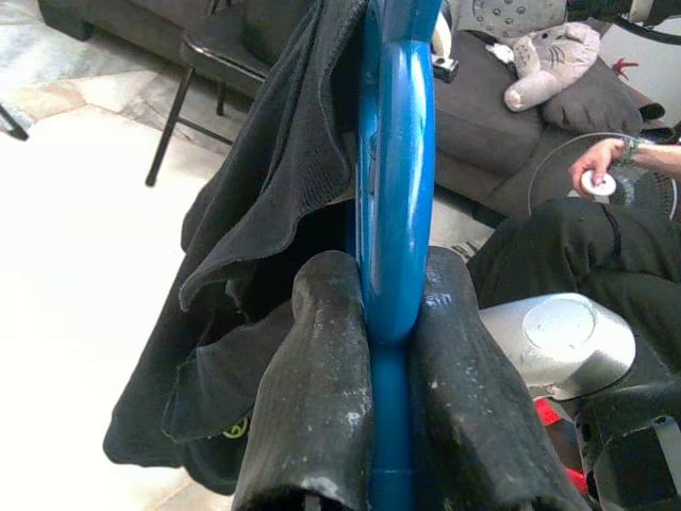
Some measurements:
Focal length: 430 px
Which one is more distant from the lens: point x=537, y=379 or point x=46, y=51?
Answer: point x=46, y=51
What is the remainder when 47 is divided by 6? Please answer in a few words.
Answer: The remainder is 5.
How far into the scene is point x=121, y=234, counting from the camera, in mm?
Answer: 952
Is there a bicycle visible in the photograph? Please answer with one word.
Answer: No
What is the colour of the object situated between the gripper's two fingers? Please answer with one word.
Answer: Blue
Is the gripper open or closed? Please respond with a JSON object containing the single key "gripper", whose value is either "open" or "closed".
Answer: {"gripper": "closed"}
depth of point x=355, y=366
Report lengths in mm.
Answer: 62
